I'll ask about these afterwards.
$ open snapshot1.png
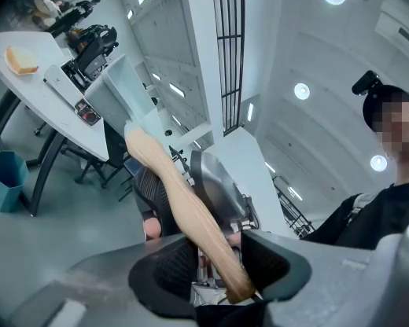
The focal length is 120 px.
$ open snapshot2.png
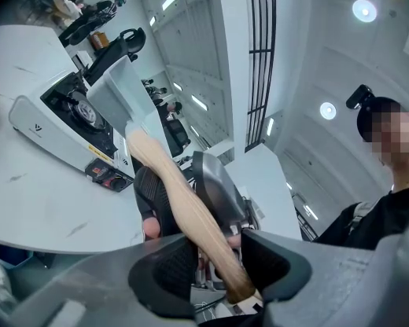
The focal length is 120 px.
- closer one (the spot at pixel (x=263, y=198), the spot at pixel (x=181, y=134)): the spot at pixel (x=181, y=134)
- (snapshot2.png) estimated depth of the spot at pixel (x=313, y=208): 4.67 m
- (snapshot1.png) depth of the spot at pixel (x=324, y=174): 3.51 m
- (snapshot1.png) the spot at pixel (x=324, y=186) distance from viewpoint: 3.74 m
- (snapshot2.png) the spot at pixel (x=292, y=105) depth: 3.14 m
